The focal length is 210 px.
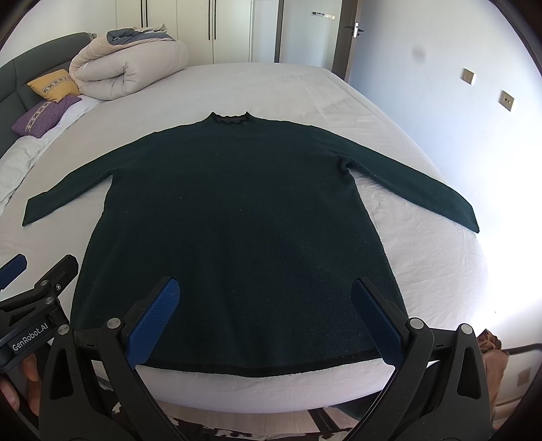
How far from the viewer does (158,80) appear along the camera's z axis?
999mm

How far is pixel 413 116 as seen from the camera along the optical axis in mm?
1185

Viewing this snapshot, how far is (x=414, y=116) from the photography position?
1.16 meters

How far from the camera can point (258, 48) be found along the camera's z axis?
73.43 inches

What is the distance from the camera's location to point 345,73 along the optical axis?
1743mm

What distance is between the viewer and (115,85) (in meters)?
0.81

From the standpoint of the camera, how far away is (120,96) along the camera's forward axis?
85.9 centimetres
